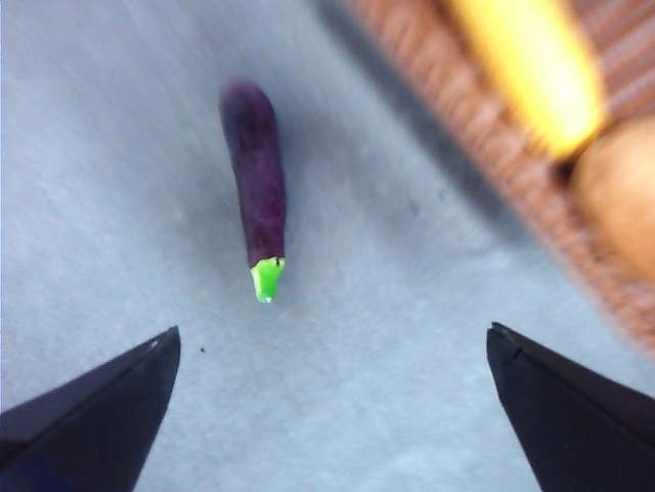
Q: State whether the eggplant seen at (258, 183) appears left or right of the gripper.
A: left
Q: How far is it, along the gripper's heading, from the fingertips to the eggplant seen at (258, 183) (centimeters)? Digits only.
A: 22.5
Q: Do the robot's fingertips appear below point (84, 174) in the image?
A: yes
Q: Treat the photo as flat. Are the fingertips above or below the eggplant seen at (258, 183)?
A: below
